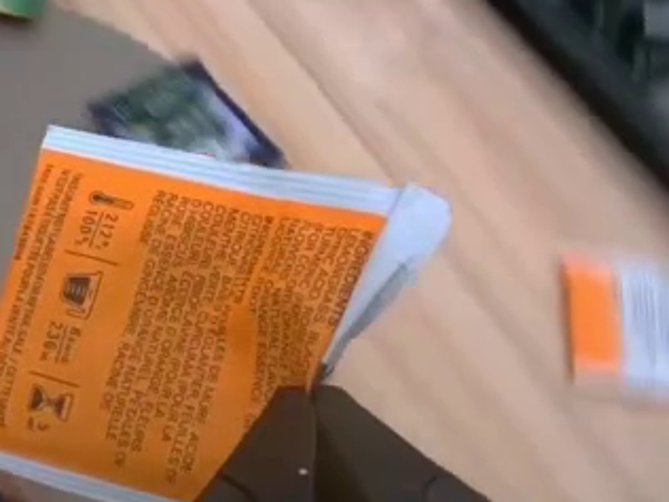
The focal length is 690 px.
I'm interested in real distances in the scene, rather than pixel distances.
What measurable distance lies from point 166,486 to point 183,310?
30mm

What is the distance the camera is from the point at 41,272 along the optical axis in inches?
4.71

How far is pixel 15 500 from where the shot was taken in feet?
0.581

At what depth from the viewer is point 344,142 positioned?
34.8cm

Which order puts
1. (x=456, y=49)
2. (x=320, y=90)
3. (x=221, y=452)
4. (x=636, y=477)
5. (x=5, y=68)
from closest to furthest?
1. (x=221, y=452)
2. (x=636, y=477)
3. (x=5, y=68)
4. (x=320, y=90)
5. (x=456, y=49)

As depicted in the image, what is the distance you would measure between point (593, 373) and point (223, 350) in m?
0.242

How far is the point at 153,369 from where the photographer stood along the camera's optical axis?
11.5cm

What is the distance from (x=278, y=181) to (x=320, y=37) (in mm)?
280

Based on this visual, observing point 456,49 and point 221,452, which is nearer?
point 221,452

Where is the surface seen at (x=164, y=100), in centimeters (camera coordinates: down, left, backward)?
(-7.1, 8.2, -32.5)

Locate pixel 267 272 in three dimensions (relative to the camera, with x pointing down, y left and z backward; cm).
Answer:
(0.4, 1.2, -11.8)

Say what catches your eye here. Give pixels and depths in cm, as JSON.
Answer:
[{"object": "orange-and-white tea sachet", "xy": [189, 318], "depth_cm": 11.7}]

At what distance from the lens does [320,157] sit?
0.339 m

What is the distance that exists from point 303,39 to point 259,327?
29.1 cm

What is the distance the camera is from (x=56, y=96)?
31.7 centimetres

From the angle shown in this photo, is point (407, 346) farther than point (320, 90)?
No

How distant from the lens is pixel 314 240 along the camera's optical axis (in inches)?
4.64

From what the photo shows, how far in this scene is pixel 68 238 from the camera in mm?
121
